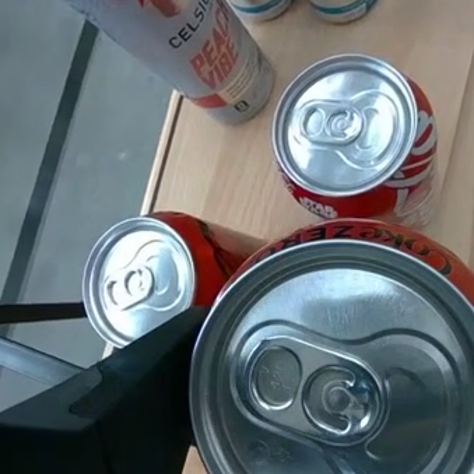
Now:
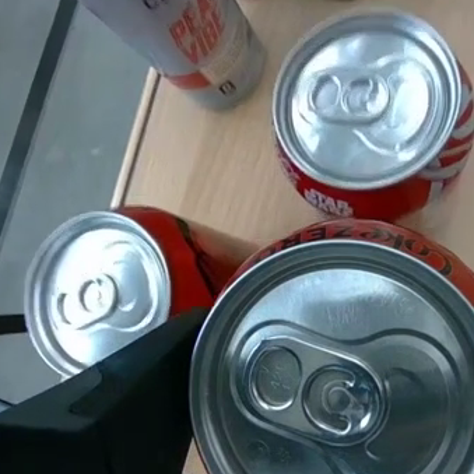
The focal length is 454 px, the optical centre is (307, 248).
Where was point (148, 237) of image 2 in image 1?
[177, 236]
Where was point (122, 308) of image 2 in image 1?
[157, 292]
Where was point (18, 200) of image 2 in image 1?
[51, 204]
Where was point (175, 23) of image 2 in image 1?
[195, 56]
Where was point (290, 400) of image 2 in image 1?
moved
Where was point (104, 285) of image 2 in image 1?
[143, 275]
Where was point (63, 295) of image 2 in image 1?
[112, 282]
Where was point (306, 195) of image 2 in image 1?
[301, 201]
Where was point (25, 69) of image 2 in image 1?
[56, 79]
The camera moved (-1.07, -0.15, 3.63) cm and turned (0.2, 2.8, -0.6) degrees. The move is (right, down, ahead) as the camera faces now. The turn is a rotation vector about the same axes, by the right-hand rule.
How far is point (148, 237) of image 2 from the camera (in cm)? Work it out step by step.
Match in image 1: (177, 236)
Lens distortion: small
With the camera's turn undone = (177, 236) rotated by (-0.2, -2.8, 0.6) degrees = (153, 236)
Parallax in x = 153 - 148 = 5 px, too small to triangulate
Estimated depth ≈ 14.2 cm
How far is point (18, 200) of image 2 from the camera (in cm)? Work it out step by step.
Match in image 1: (51, 204)
Lens distortion: small
With the camera's turn undone = (51, 204) rotated by (-0.2, -2.8, 0.6) degrees = (21, 201)
Parallax in x = 21 - 18 = 3 px, too small to triangulate
Estimated depth ≈ 142.9 cm
